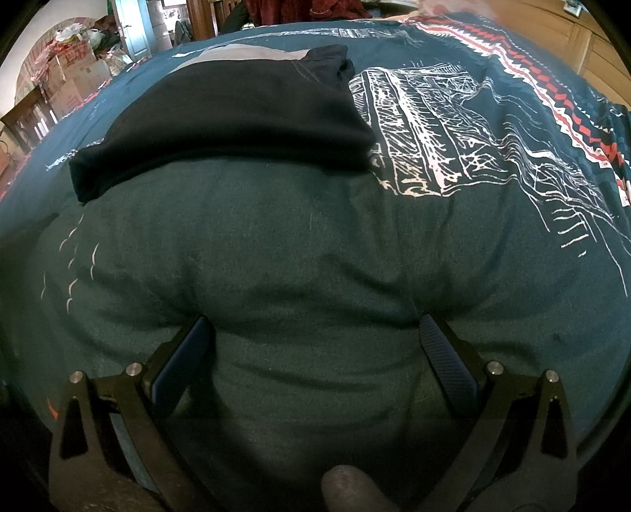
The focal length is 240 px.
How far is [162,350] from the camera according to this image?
0.075m

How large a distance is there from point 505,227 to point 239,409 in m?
0.147

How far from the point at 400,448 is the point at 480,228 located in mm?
105

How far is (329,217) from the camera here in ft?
0.347

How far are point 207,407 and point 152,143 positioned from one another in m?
0.154

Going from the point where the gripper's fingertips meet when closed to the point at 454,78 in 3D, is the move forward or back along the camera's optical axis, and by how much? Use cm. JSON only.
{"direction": "forward", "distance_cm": 10.1}

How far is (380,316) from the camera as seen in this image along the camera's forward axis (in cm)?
9.7

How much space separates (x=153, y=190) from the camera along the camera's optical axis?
12.1 cm

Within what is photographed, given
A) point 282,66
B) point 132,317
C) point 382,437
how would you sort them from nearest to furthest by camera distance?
point 382,437, point 132,317, point 282,66

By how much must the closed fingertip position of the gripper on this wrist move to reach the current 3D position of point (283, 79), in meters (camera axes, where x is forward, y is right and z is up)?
(0.027, -0.022, 0.173)

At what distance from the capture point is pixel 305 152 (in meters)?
0.126

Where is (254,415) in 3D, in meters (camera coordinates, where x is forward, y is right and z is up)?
(0.084, -0.023, -0.069)

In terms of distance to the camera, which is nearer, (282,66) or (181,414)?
(181,414)

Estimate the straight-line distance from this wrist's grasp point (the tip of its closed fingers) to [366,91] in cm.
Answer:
20.4

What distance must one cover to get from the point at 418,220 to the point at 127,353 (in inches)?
6.30

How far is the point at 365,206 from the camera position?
0.368ft

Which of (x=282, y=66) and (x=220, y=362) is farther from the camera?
(x=282, y=66)

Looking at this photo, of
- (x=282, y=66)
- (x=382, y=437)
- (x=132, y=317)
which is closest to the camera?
(x=382, y=437)

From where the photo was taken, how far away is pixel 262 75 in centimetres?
15.9

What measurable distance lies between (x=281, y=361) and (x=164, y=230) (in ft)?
0.278

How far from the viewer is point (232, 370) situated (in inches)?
3.70

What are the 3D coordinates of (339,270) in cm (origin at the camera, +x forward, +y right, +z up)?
(9.6, 1.2, -0.8)

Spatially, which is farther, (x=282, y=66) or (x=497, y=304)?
(x=282, y=66)

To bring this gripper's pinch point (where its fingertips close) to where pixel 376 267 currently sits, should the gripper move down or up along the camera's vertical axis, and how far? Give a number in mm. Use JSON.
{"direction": "up", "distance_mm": 30}

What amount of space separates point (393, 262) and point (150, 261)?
11.2 centimetres

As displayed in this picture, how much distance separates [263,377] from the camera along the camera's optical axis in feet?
0.302

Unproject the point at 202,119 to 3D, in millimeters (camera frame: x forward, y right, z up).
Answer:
(121, -66, 80)
